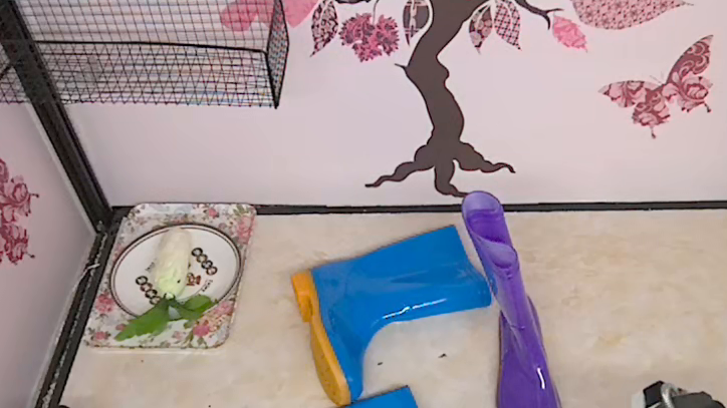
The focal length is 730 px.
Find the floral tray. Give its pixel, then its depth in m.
(112, 318), 1.086 m
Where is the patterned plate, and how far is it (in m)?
(214, 265), 1.142 m
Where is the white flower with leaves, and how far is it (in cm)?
(172, 253), 110.8 cm
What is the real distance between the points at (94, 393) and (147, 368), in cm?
7.5
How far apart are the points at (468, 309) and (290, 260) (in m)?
0.297
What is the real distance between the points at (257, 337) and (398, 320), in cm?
20.8
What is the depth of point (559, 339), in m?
1.062
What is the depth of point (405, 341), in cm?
106.8
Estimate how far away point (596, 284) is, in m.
1.131
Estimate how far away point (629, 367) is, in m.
1.041
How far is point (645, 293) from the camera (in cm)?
113.2
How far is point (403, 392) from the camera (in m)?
0.983
